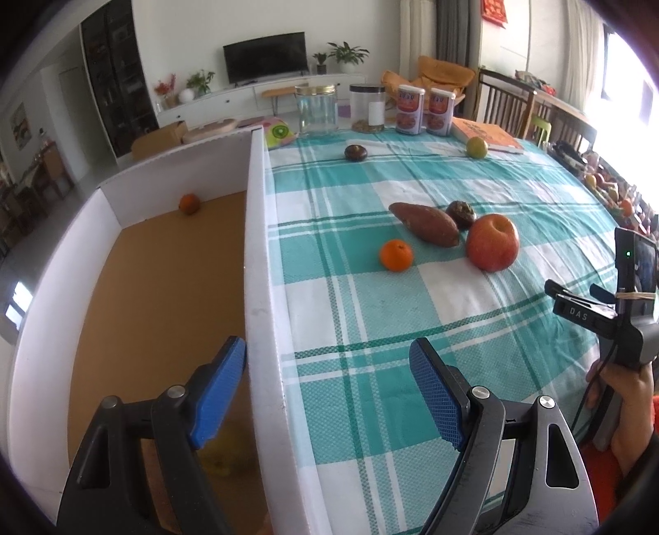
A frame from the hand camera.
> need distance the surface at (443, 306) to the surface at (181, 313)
The distance is about 268 mm.
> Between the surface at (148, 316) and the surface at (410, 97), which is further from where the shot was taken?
The surface at (410, 97), I'd say.
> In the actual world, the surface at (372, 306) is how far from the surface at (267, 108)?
I get 2751 mm.
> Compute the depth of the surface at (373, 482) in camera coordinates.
138 mm from the camera.
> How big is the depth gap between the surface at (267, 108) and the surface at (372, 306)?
Around 1999 mm, I think.
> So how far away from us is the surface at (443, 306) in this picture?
It's about 231 mm away.
